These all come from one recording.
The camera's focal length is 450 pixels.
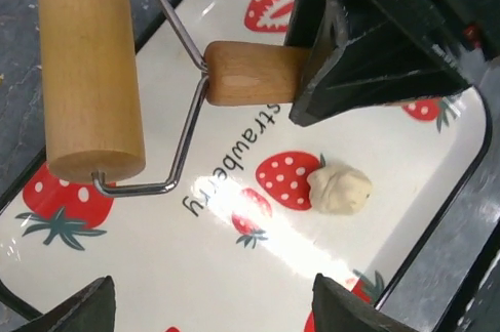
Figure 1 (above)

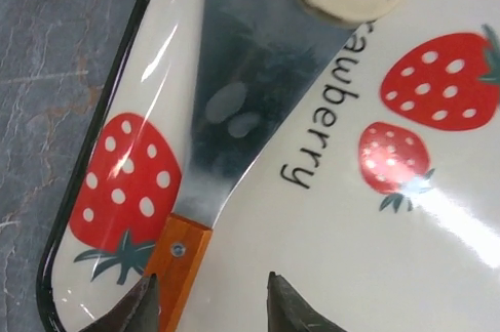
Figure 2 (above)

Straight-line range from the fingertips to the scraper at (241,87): 11.5 cm.
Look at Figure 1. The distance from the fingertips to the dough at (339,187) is 19.9 cm.
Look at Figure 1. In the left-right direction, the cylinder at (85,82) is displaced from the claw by 4.9 cm to the left.
